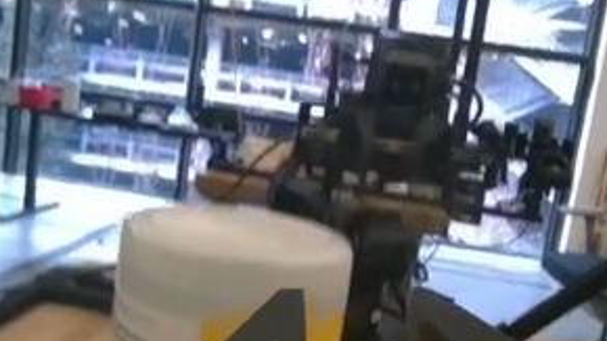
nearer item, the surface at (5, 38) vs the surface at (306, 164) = the surface at (306, 164)
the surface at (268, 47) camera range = 15.0ft
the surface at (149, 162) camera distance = 15.6ft
